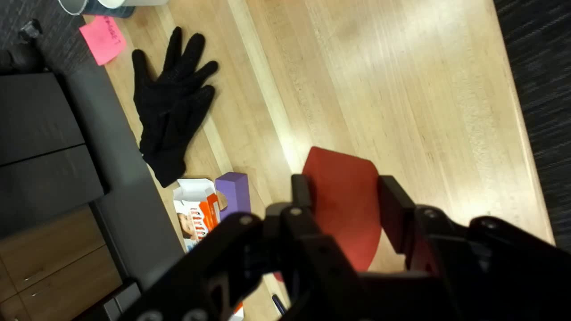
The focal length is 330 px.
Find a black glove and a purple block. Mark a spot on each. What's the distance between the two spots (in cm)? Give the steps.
Black glove: pixel (167, 112), depth ≈ 51.4 cm
Purple block: pixel (240, 192), depth ≈ 51.9 cm
Offset across the image ≈ 17.1 cm
Depth offset = 51.9 − 51.4 = 0.5 cm
Total distance = √(offset across the image² + depth offset²) = √(17.1² + 0.5²) = 17.1 cm
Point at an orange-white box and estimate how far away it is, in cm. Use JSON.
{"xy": [198, 213], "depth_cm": 57.7}
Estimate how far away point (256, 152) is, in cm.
51.3
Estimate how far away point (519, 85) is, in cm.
113.1
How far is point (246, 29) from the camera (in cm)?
45.9
